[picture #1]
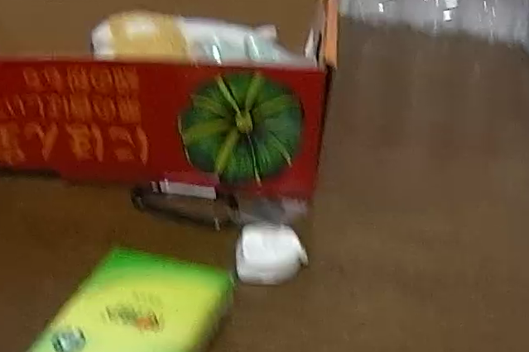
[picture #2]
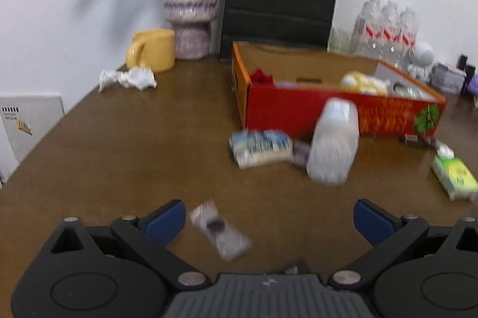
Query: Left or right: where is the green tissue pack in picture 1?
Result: left
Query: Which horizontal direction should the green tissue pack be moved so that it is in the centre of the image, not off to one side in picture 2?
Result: left
